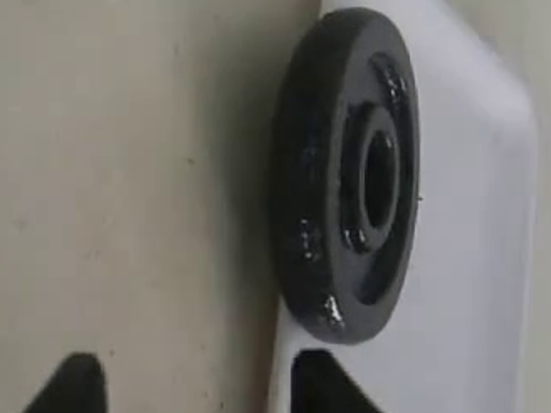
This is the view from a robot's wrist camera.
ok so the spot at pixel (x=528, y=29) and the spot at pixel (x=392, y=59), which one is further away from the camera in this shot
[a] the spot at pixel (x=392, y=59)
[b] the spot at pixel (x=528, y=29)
[b] the spot at pixel (x=528, y=29)

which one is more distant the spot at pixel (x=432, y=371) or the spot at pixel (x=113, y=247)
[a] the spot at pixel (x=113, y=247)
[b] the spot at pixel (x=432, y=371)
[b] the spot at pixel (x=432, y=371)

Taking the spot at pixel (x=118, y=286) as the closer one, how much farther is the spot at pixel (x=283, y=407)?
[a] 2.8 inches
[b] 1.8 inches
[b] 1.8 inches

